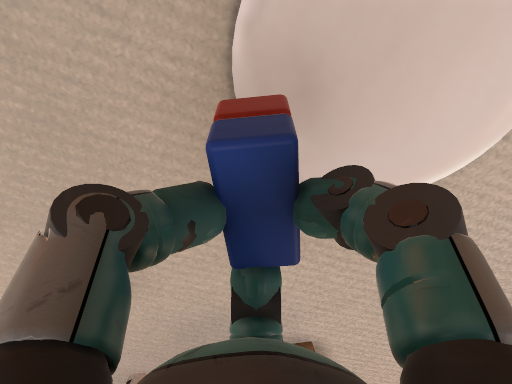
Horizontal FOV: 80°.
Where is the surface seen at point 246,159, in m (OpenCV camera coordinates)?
(-0.003, -0.010, 0.097)

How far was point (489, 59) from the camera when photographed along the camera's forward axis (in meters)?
0.262

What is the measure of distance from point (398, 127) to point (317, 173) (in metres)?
0.090

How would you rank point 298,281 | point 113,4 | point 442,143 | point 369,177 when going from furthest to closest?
point 298,281, point 442,143, point 113,4, point 369,177

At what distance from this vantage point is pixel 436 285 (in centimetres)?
6.0

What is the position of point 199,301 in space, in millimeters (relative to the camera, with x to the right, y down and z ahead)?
(-88, 170, 473)

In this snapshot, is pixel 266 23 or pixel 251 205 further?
pixel 266 23

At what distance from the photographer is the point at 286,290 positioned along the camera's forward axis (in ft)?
1.498

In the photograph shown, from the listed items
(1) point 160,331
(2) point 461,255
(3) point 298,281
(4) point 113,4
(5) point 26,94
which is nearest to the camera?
(2) point 461,255

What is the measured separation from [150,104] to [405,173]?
0.882 feet

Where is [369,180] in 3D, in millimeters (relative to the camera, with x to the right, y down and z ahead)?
(35, -4, 94)

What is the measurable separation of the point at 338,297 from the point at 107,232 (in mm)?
454

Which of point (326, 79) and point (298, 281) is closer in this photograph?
point (326, 79)

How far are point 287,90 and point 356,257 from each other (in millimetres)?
252

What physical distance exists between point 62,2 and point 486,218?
1.600ft

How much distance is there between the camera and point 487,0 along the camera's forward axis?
0.778 ft

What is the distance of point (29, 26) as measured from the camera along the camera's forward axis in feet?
0.811

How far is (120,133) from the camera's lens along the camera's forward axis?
0.303 meters

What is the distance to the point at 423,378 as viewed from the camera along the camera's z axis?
0.052 meters

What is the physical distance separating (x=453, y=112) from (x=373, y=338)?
0.419 metres

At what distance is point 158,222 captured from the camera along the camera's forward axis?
3.39 inches

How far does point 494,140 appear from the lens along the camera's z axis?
11.88 inches

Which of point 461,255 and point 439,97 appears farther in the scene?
point 439,97
